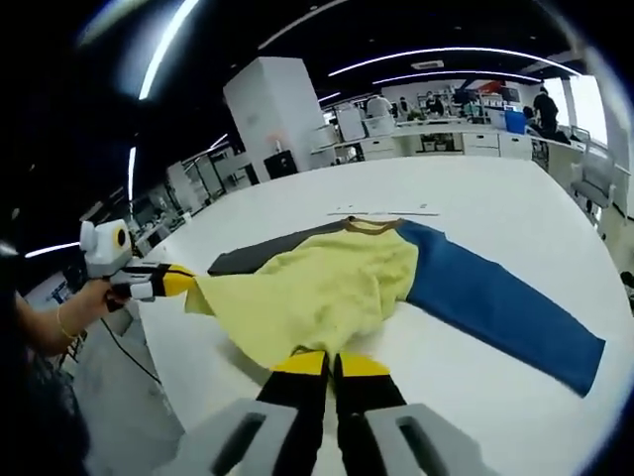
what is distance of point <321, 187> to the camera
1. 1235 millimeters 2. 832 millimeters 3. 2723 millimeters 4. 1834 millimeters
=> 2
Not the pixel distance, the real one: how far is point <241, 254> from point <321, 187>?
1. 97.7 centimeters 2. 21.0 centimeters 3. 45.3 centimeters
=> 3
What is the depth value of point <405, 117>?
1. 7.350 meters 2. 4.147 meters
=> 2
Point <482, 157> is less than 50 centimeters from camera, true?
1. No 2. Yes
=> 1
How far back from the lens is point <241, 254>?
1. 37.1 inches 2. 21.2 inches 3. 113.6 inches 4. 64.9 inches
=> 2
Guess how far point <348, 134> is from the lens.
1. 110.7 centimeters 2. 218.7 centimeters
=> 2
